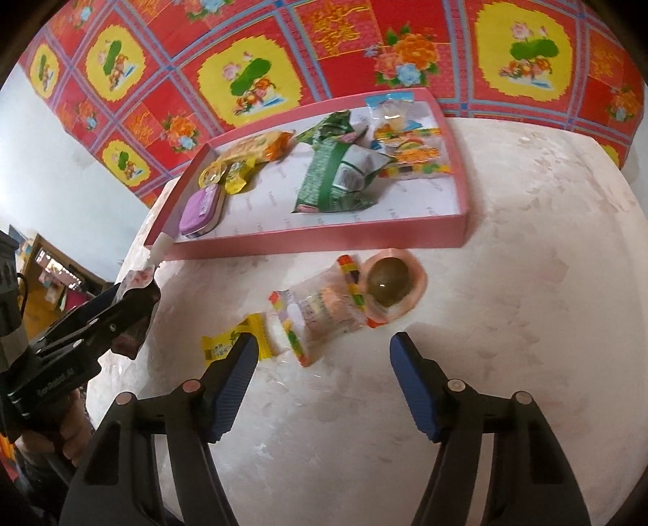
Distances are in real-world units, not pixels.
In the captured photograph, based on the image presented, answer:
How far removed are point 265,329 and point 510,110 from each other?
12.46 inches

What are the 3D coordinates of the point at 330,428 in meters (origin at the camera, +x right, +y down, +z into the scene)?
(0.003, 0.084, 0.114)

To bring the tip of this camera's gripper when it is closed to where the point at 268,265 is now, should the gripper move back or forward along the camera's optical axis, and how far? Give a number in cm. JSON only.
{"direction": "forward", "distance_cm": 4.9}

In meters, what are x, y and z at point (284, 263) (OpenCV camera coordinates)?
(-0.028, -0.005, 0.174)

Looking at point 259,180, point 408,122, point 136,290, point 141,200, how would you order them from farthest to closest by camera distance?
point 141,200, point 259,180, point 408,122, point 136,290

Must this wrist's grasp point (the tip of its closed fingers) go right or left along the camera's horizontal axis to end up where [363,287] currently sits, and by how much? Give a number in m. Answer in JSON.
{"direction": "right", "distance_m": 0.021}

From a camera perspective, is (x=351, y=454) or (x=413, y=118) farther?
(x=413, y=118)

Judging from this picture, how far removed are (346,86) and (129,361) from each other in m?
0.361

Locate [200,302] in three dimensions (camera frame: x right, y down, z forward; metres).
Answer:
(-0.102, 0.026, 0.186)

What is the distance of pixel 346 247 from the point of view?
0.511 feet

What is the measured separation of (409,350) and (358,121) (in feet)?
0.765

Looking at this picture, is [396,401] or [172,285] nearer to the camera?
[396,401]

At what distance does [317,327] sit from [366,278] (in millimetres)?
39

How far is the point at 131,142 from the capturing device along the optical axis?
10.51 inches

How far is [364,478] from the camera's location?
0.094 m

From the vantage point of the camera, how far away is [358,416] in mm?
113

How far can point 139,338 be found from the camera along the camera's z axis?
5.38 inches

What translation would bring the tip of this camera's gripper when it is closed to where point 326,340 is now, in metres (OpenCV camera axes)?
(0.000, 0.003, 0.009)

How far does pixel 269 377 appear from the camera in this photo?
139mm

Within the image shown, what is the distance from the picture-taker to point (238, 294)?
0.576ft

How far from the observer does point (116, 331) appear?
0.114 m

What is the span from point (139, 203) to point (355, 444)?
601 millimetres

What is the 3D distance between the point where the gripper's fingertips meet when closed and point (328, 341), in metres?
0.009

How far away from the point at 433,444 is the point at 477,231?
12.7cm

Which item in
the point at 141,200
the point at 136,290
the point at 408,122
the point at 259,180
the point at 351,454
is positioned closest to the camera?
the point at 351,454

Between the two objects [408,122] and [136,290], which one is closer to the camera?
[136,290]

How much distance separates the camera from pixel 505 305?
0.364 ft
